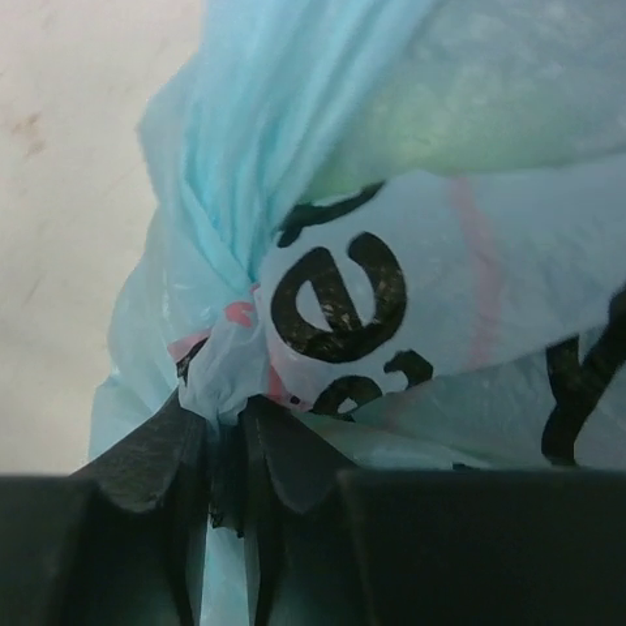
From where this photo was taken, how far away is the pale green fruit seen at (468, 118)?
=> I'd say 18.3 cm.
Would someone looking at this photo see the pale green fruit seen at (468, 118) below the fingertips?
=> No.
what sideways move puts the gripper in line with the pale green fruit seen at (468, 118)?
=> Should be 7.9 cm right.
